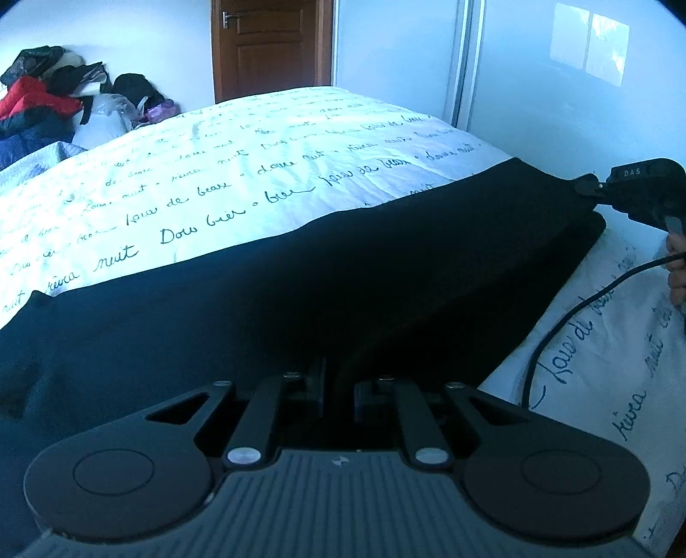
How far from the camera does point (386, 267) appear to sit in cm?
19.1

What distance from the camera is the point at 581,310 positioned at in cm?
19.5

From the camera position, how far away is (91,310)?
171 mm

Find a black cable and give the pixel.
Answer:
(585, 303)

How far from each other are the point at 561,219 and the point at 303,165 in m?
0.27

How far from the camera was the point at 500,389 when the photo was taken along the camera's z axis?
155 mm

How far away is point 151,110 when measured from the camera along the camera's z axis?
5.067 ft

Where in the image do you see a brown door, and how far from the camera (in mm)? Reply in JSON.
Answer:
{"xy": [270, 47], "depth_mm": 1801}

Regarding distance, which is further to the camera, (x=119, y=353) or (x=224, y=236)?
(x=224, y=236)

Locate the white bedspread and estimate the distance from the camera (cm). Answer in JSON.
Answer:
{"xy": [222, 172], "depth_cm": 32.8}

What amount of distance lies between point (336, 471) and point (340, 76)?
1.47m

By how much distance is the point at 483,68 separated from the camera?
0.62 m

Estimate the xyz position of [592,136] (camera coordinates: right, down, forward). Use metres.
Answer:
(0.523, -0.320, 0.460)

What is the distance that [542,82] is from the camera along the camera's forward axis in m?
0.50

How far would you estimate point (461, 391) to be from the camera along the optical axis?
8.8 centimetres

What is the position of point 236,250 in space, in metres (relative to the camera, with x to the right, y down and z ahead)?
(-0.077, -0.029, 0.226)

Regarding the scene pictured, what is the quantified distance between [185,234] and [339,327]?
0.548ft

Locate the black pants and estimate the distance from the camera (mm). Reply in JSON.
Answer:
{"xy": [322, 274], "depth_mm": 187}

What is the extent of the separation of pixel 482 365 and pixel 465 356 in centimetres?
1.2

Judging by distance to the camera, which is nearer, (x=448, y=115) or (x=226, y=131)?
(x=226, y=131)

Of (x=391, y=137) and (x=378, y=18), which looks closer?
(x=391, y=137)
